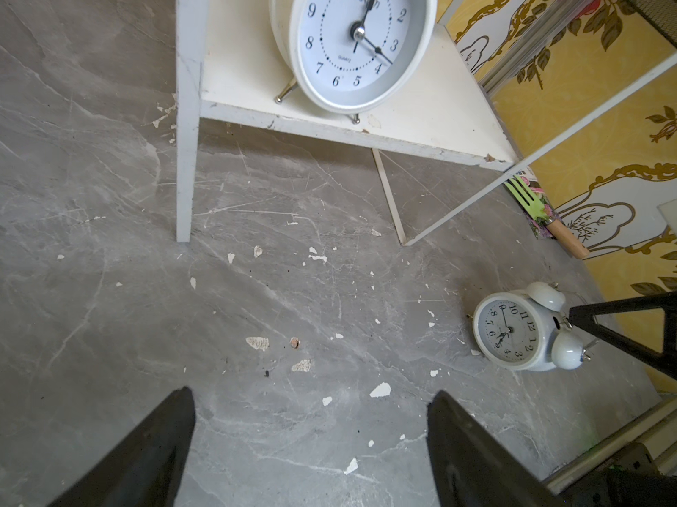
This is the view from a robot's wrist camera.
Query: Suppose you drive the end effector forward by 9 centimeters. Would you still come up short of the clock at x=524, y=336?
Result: yes
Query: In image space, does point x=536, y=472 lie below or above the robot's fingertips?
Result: below
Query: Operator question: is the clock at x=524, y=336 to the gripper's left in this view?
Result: no
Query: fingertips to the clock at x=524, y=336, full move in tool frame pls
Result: 24.1 centimeters right, 13.7 centimeters down, 17.3 centimeters forward
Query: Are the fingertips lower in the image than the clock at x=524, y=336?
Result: yes
